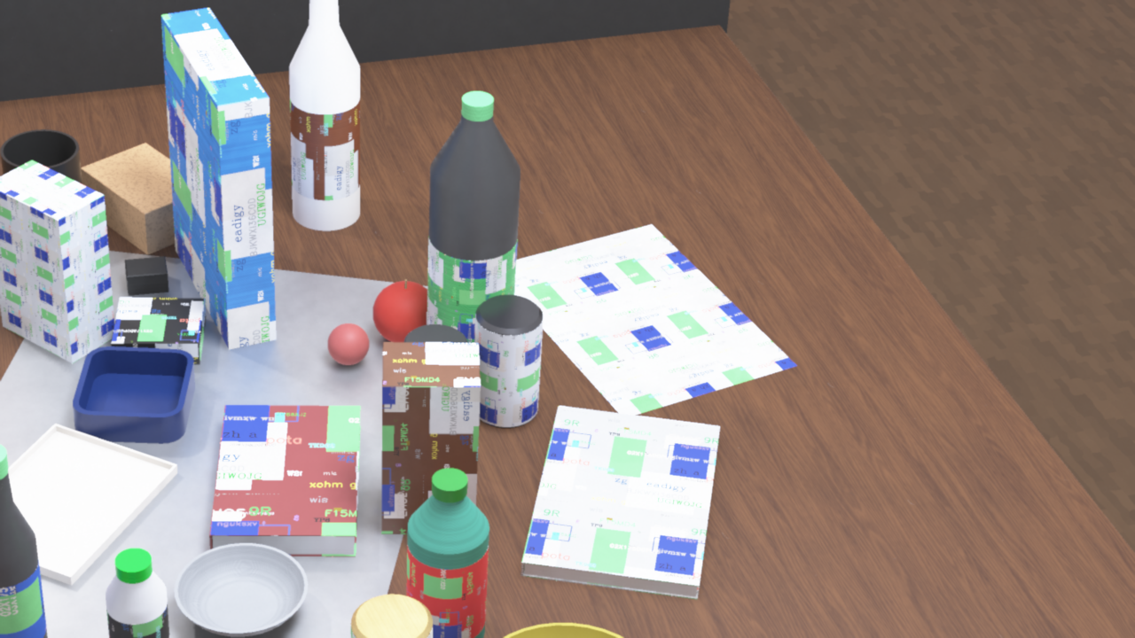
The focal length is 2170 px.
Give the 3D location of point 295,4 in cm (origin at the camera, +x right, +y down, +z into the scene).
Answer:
(-33.4, -38.7, 267.1)

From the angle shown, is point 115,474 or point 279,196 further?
point 279,196

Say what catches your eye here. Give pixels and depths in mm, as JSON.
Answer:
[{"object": "bottle", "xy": [450, 557], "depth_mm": 1823}]

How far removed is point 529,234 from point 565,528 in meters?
0.523

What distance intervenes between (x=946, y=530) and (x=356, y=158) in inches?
30.77

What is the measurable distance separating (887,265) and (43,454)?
3.116 ft

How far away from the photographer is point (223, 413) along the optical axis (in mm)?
2151

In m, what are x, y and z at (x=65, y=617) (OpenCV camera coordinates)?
(-0.441, 0.262, 1.905)

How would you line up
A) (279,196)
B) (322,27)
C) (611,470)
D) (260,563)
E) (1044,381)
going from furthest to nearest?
1. (1044,381)
2. (279,196)
3. (322,27)
4. (611,470)
5. (260,563)

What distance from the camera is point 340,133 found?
7.751 ft

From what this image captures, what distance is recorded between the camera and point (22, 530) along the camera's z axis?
176.0 cm

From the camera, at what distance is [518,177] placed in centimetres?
210.0

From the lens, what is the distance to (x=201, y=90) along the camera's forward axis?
2117 millimetres

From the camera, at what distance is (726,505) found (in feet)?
6.817

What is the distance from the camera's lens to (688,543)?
2004 millimetres

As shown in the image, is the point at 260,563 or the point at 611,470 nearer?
the point at 260,563

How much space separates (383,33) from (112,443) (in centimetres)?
83.0

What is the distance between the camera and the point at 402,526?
6.601ft
